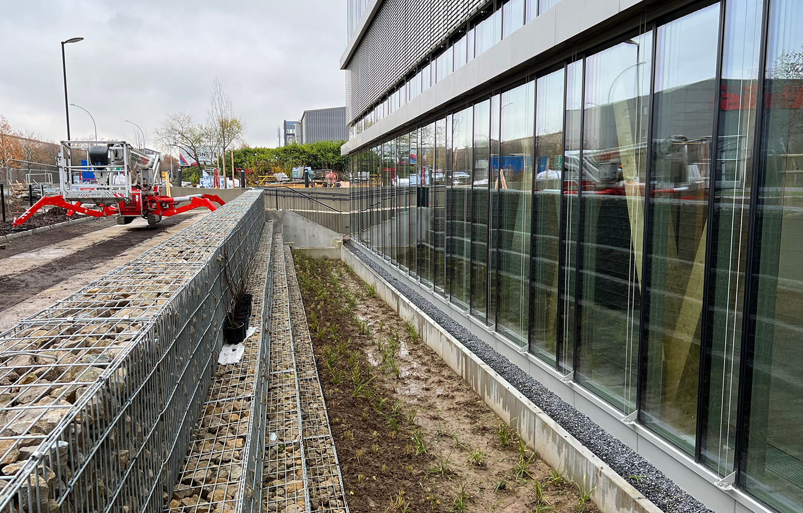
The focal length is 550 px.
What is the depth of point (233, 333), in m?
6.055
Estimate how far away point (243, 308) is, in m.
6.889
